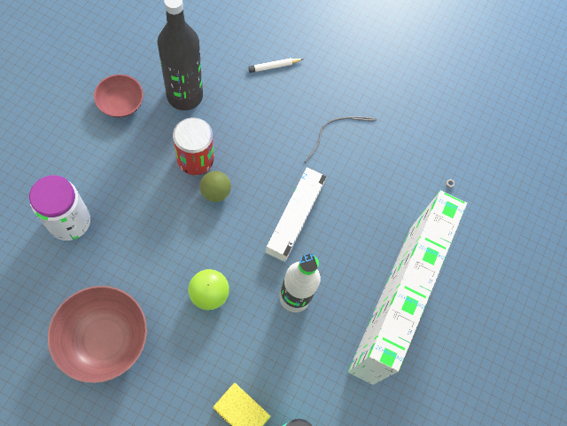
The box seen at (407, 290) and the marker seen at (273, 65) differ in depth, and the closer of them is the box.
The photo places the can seen at (193, 145) at a depth of 1.20 metres.
The spot at pixel (132, 335) sits 1.17 metres from the camera.
The estimated depth of the spot at pixel (383, 278) from the camera is 1.26 metres.
